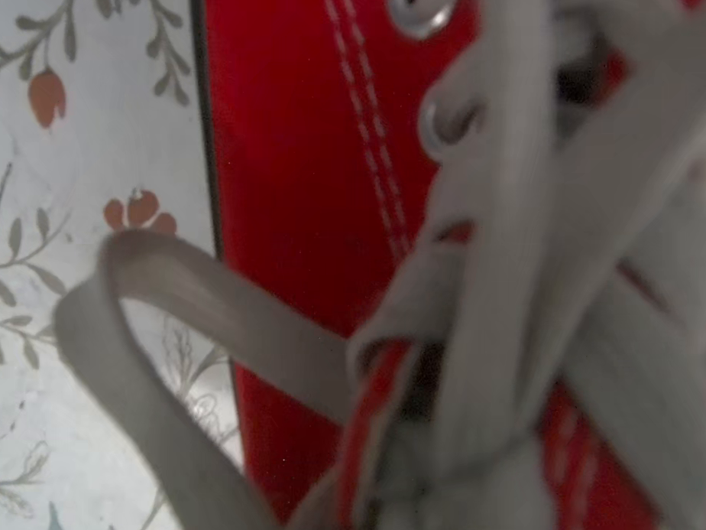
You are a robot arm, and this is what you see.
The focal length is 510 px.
Input: Depth estimate for the spot at (42, 271), please. Use m.
Output: 0.110 metres.
Input: how far between the spot at (11, 92) and the spot at (42, 271)
Use m.
Output: 0.036 metres.
Input: In this picture, how far from the camera is the spot at (2, 72)? Use m.
Output: 0.101 metres.
Input: Depth estimate for the spot at (30, 109), please. Use m.
Output: 0.103 metres.
Input: If I'm looking through this camera, how far away is the spot at (11, 92)? Use m.
Output: 0.102 metres.
